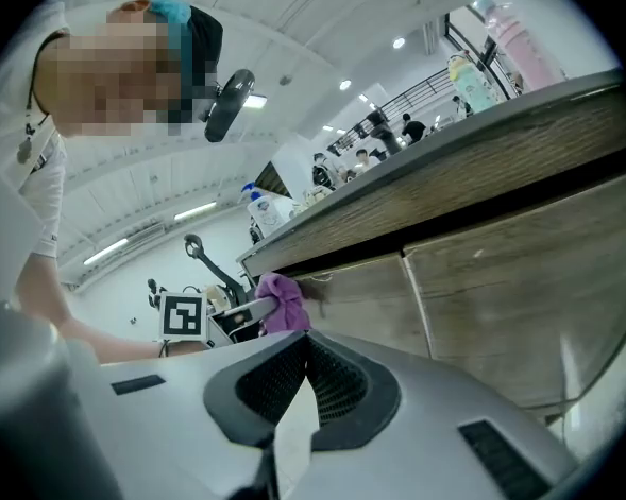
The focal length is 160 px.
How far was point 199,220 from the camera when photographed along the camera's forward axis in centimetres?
413.2

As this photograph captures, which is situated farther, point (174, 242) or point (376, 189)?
point (174, 242)

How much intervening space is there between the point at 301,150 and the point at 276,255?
11.224 feet

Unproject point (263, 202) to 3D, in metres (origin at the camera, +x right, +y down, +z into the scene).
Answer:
(-0.140, -0.136, 0.427)

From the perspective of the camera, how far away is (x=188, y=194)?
10.386 ft

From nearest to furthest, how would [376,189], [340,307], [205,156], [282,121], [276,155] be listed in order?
[376,189] < [340,307] < [205,156] < [282,121] < [276,155]

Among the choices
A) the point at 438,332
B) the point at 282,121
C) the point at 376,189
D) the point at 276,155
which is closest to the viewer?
the point at 376,189

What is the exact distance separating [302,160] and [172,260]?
4.250 meters

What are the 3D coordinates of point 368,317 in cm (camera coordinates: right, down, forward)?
(9.0, 11.0, 24.3)

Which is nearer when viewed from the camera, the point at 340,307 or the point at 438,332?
the point at 438,332

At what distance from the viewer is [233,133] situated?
238.4cm

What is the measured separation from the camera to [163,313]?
0.493ft

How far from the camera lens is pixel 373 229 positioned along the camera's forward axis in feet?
0.560

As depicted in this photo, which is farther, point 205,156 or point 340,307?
point 205,156

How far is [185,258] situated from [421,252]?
5141mm

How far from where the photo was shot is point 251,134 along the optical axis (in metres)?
2.715

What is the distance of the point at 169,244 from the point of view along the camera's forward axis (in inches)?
137.83

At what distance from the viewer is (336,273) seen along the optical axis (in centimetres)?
23.8

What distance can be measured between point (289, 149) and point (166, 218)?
354.9 cm

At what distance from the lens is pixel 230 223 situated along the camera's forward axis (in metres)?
4.824

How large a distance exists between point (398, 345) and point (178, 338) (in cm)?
33.0

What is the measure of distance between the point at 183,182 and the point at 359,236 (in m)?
4.057

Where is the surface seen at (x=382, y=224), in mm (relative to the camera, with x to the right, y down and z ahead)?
(74, -27, 162)
